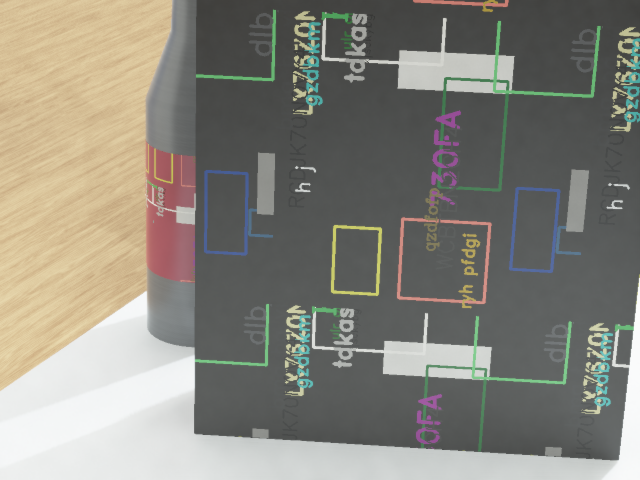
Depth-wise, of the point at 455,6 and the point at 138,245, the nearer is the point at 455,6.
The point at 513,118 is at a depth of 0.793 metres.
The depth of the point at 207,426 is 0.866 metres.
The camera depth at the point at 344,417 is 0.858 metres.
